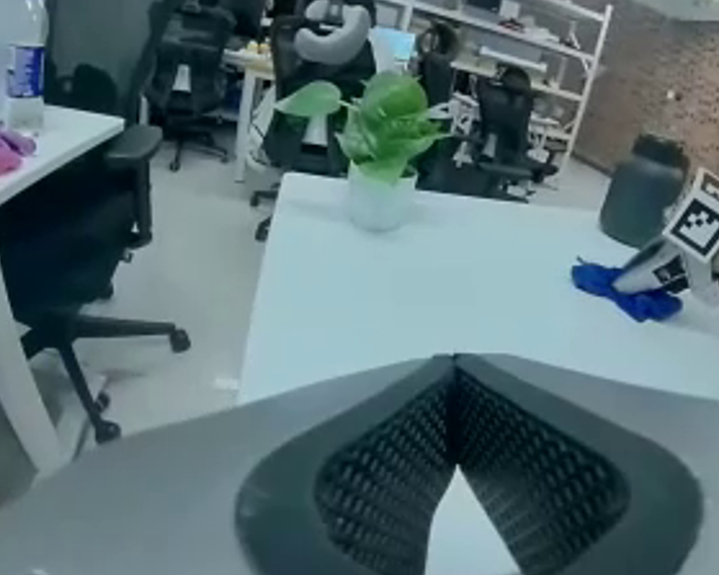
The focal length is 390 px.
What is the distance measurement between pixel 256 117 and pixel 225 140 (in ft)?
4.45

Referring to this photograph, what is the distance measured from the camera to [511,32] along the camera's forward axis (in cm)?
268.0

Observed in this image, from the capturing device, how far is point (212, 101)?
218.3cm

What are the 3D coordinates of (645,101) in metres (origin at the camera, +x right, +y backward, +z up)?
(3.467, -3.515, 2.078)

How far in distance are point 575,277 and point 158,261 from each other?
158.0 cm

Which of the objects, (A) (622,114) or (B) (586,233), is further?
(A) (622,114)

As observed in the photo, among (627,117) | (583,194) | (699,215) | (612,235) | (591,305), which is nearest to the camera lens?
(699,215)

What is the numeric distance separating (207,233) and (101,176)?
1.08m

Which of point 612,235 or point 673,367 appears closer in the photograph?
point 673,367

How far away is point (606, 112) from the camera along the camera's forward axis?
4102 millimetres

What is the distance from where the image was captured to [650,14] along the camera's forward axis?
317.1 centimetres

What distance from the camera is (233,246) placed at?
70.51 inches

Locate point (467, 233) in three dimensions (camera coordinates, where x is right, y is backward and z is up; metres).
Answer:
(0.163, -0.574, 0.078)

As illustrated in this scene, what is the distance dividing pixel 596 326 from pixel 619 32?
568.5 centimetres

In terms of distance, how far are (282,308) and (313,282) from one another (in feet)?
0.17

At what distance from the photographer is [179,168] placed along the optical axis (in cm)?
231.0

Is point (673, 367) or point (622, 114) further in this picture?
point (622, 114)

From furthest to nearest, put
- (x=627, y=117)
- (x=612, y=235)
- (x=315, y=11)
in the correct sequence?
(x=627, y=117), (x=315, y=11), (x=612, y=235)

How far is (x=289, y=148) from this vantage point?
1.61 m

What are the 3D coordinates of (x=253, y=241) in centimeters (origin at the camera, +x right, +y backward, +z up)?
(-50.0, -186.4, 20.4)

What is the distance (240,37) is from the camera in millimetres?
2491

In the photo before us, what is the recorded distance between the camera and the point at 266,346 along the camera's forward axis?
32.9cm

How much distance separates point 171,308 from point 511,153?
201.9cm
